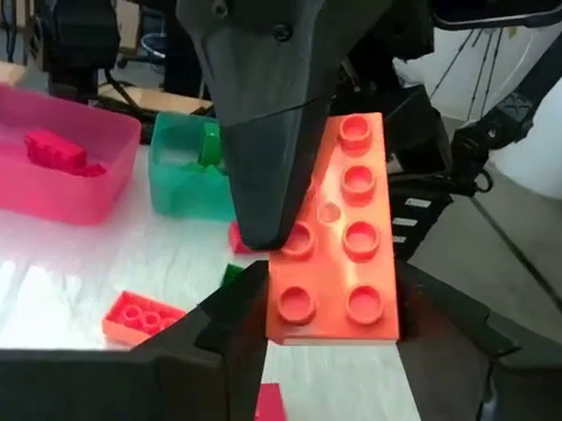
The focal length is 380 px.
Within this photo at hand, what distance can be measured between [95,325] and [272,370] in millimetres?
148

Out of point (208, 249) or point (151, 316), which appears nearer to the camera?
point (151, 316)

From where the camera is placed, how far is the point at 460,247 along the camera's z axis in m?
1.793

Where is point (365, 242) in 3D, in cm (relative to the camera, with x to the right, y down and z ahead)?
(2.2, 0.8, 9.7)

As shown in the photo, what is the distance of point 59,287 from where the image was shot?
1.049 ft

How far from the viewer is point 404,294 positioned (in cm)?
8.7

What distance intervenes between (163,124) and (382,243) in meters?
0.390

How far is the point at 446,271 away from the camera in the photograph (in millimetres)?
1618

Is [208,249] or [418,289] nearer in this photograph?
[418,289]

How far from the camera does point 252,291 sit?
83 mm

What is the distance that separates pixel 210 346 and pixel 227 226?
376 millimetres

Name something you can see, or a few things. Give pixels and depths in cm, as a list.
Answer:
- orange brick (335, 234): 9.9 cm

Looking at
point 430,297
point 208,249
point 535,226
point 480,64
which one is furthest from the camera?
point 480,64

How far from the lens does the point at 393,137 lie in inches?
5.74

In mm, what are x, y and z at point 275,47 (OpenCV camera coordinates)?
(-1, -44, 104)

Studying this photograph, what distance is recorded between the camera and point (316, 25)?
96mm

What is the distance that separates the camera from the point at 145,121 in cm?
53.8

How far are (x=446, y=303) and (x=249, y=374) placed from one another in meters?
0.043
